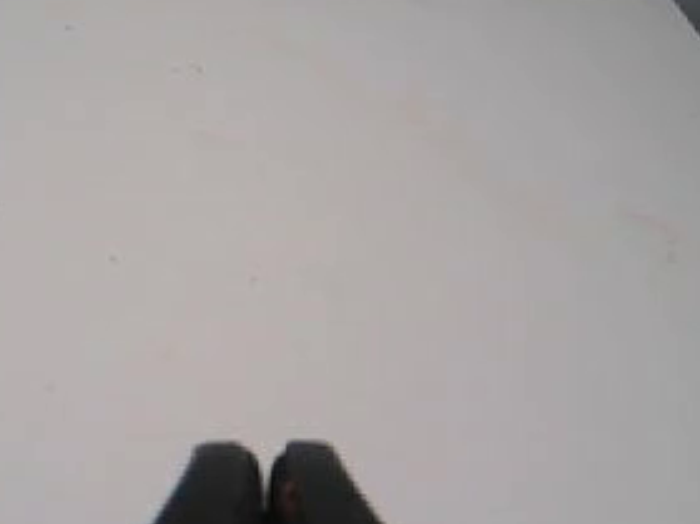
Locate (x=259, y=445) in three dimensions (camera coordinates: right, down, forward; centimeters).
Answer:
(-2.8, 5.7, 38.3)

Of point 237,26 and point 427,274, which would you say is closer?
point 427,274

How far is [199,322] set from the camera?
0.430 meters

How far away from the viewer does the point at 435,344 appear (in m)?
0.437

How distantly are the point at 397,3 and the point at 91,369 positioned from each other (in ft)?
1.185

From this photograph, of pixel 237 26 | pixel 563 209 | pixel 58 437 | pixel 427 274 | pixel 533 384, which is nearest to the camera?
pixel 58 437

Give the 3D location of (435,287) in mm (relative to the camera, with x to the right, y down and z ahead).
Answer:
(32, 9, 466)

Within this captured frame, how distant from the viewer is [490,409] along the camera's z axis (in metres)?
0.411

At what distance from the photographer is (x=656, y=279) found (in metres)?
0.489

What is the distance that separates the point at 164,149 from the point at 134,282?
0.101 meters

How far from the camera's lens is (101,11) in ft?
2.109

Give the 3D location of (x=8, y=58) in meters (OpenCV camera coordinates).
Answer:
(-0.164, -0.098, 0.584)

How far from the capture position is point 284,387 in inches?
16.03

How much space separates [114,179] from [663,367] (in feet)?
0.740

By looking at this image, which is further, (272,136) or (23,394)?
(272,136)

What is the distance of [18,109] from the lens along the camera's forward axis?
545mm

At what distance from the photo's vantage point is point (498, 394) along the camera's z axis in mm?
418

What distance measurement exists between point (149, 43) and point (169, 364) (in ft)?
0.842

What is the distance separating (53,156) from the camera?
1.683 feet

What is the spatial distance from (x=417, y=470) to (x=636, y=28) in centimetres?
39.4

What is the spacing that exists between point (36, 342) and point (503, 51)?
1.100 ft

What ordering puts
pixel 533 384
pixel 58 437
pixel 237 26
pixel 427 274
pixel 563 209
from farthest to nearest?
1. pixel 237 26
2. pixel 563 209
3. pixel 427 274
4. pixel 533 384
5. pixel 58 437

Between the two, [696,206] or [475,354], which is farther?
[696,206]
